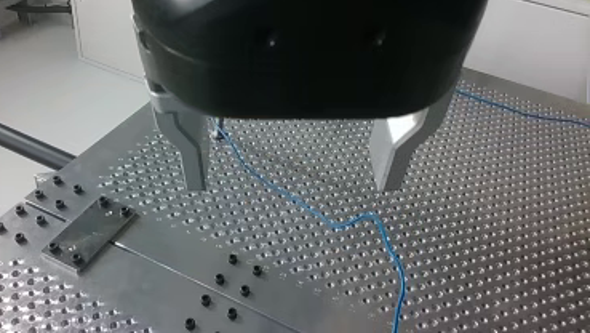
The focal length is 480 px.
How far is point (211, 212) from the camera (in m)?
0.592
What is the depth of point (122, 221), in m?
0.557
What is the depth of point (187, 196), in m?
0.607
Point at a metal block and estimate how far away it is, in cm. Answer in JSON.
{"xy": [75, 247], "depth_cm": 52.0}
